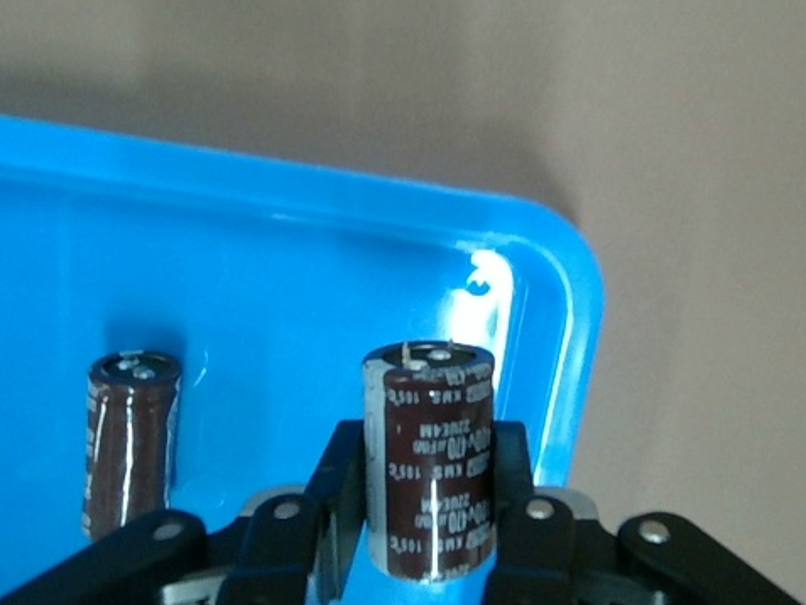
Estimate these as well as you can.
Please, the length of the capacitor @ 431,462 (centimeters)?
approximately 5.1cm
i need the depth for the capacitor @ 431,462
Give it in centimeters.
approximately 13.4cm
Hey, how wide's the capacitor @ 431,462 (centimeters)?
approximately 2.7cm
